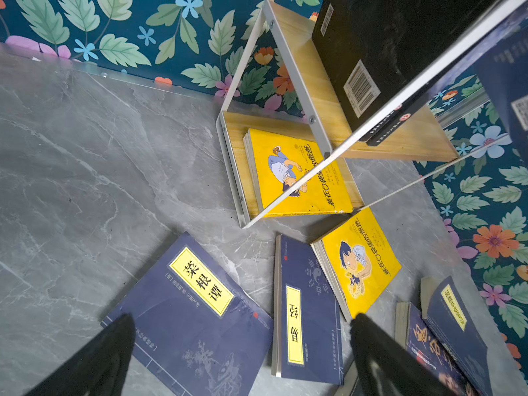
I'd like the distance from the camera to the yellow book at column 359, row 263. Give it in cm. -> About 42.6 cm.
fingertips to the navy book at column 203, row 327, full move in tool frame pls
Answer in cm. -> The gripper should go 4.9 cm left, 16.6 cm down and 11.8 cm forward.
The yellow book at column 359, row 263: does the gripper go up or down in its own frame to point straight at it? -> It's down.
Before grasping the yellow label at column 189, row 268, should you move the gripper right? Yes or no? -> No.
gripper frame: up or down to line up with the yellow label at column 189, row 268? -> It's down in the gripper's frame.
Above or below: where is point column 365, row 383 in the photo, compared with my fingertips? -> In the photo, point column 365, row 383 is below the fingertips.
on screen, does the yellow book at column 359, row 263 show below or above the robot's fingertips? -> In the photo, the yellow book at column 359, row 263 is above the robot's fingertips.
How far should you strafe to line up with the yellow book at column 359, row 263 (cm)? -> It comes to 22.6 cm right.
